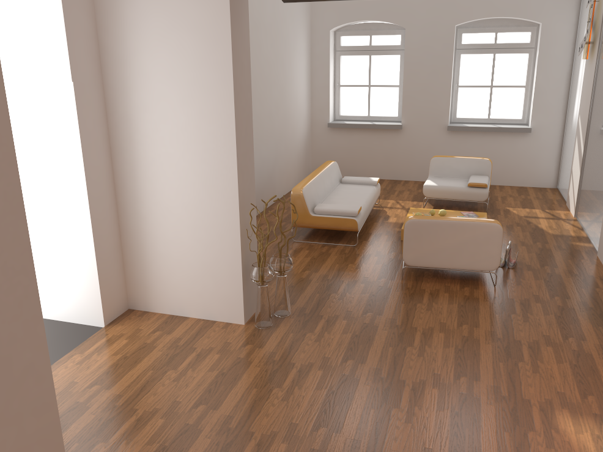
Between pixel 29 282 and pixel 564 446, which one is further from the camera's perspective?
pixel 564 446

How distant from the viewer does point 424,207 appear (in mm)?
8027

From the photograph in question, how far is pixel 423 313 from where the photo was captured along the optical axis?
4725mm

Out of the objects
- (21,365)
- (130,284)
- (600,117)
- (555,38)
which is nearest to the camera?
(21,365)

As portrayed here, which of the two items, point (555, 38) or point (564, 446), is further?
point (555, 38)

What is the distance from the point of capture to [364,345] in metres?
4.22

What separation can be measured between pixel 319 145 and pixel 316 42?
1.83 meters

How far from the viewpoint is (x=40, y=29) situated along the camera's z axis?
391 cm

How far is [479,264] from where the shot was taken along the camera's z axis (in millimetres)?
5182

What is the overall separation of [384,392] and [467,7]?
7.19 m

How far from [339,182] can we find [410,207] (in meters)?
1.15

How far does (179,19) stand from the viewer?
3.96 metres

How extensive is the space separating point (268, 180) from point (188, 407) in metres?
4.93

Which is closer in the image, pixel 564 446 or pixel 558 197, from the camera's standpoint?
pixel 564 446

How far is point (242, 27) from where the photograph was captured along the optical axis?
4.05m

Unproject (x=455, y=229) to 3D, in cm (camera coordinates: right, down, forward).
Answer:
(146, 3, 513)

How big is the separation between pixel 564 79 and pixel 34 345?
28.6 feet

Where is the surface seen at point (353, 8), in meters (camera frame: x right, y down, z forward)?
(0.89, -3.71, 9.22)

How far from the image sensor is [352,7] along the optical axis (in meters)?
9.22

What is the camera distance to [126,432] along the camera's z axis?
326 cm

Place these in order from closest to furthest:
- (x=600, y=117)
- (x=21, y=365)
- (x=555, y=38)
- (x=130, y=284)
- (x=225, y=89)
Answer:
1. (x=21, y=365)
2. (x=225, y=89)
3. (x=130, y=284)
4. (x=600, y=117)
5. (x=555, y=38)

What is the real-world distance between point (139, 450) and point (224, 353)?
43.7 inches

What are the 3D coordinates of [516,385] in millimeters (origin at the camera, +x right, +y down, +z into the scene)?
(1459, 1079, 3687)
